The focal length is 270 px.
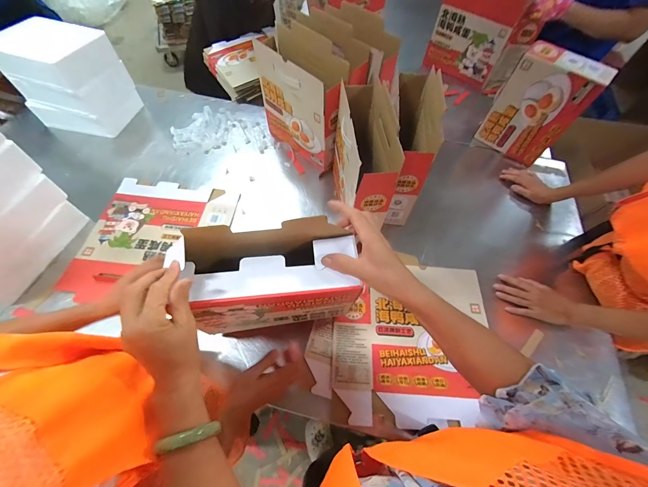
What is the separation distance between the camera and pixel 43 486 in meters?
0.216

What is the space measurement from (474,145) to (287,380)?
2.957 feet

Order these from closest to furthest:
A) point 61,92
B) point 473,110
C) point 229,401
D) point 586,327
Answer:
point 229,401
point 586,327
point 61,92
point 473,110

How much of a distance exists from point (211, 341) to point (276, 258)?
1.027 ft

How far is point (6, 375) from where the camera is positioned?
0.902 feet

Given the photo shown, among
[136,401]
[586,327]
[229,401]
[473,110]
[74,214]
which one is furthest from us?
[473,110]

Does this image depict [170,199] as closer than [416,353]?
No

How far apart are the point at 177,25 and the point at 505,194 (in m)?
2.458

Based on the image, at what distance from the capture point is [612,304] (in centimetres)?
63.5

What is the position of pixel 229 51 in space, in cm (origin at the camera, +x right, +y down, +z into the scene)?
(-37.3, -75.9, 108.5)

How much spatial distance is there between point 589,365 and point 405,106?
2.442 ft

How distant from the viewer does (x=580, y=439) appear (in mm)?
253

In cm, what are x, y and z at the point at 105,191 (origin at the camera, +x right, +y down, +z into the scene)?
(-64.6, -15.4, 81.1)

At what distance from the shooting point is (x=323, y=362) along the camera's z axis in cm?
59.3

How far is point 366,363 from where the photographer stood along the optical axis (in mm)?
589

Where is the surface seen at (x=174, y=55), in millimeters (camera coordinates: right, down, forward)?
(-1168, -1463, 2136)

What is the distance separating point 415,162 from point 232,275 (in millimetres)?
444

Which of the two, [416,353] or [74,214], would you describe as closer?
[416,353]

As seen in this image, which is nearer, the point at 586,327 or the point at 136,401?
the point at 136,401

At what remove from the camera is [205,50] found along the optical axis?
43.60 inches

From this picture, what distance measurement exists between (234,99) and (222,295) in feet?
3.100

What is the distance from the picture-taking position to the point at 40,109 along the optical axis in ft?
2.845

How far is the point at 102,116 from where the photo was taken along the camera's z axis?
853 mm
